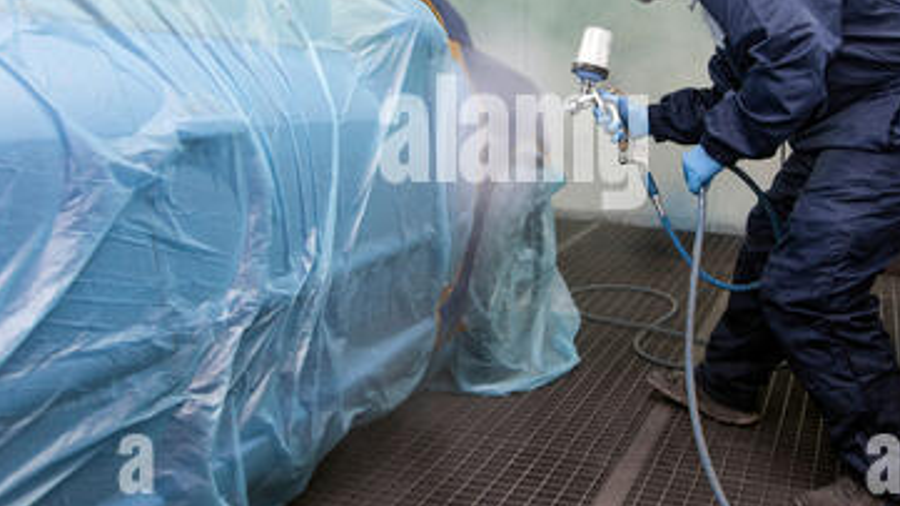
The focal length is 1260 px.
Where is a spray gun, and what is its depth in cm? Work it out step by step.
Position in the image: (597, 83)
Edges: (584, 31), (624, 165)
Apparent size = √((624 − 584)² + (165 − 31)²) = 140 px
True size ≈ 30.6 cm
Distance = focal length × true size ÷ apparent size = 1260 × 30.6 ÷ 140 = 275.4 cm
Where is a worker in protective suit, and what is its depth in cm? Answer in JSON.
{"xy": [833, 175], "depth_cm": 245.4}
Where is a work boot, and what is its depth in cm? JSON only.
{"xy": [868, 504], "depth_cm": 244.6}
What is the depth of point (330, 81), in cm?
231.0
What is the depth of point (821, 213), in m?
2.43
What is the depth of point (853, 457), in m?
2.46
